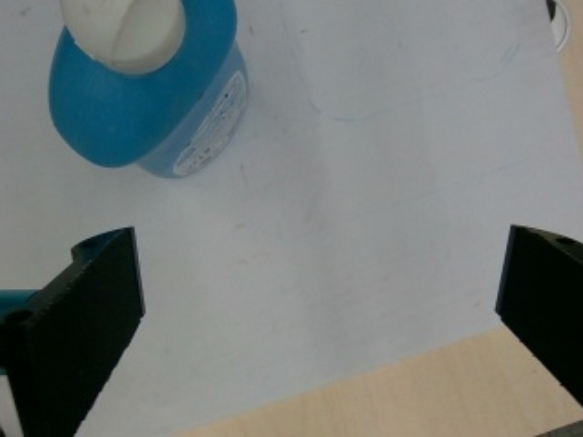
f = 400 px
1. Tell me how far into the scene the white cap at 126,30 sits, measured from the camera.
Approximately 10 cm.
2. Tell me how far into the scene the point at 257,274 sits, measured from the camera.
Approximately 31 cm.
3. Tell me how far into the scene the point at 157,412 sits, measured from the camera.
Approximately 31 cm.
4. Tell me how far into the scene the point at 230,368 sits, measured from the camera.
Approximately 31 cm.
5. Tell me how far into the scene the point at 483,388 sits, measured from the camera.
Approximately 34 cm.
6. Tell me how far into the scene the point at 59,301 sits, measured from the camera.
Approximately 6 cm.
